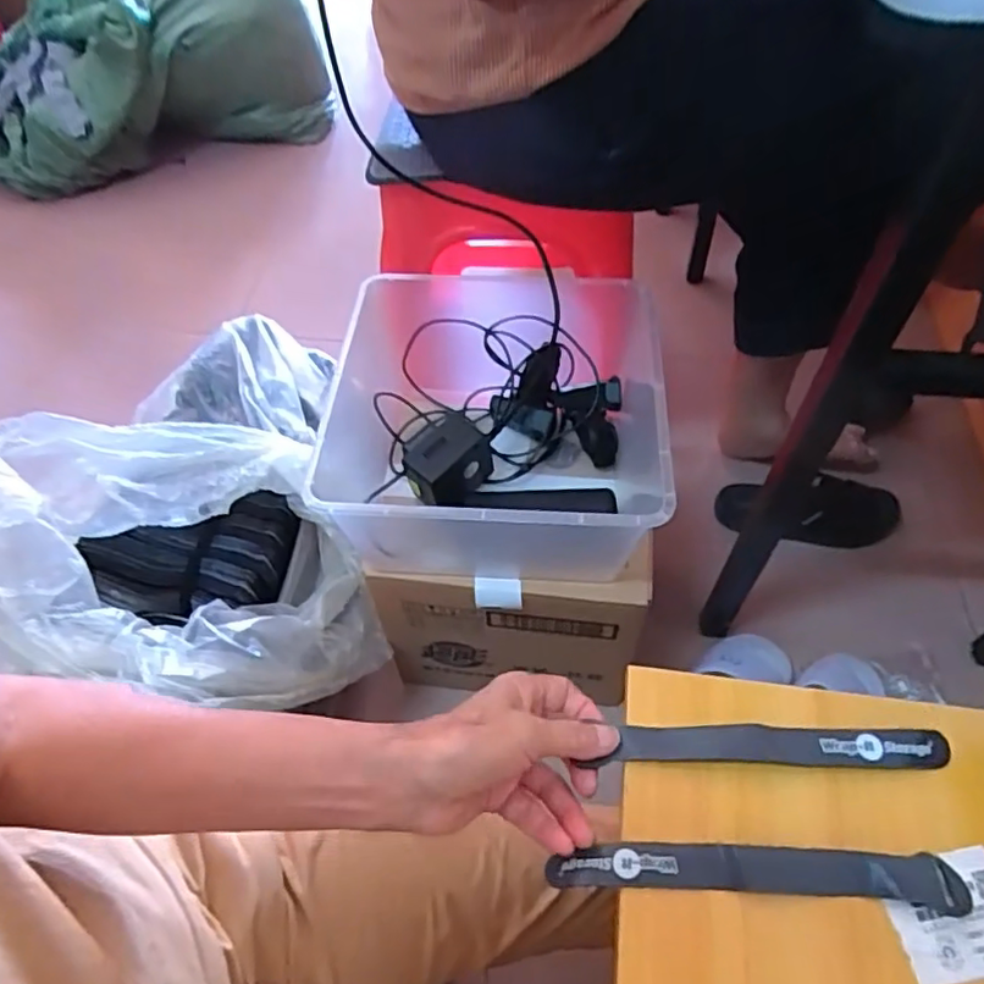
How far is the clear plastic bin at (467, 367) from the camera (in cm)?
69.3
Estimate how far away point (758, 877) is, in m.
0.334
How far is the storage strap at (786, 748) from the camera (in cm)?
36.8
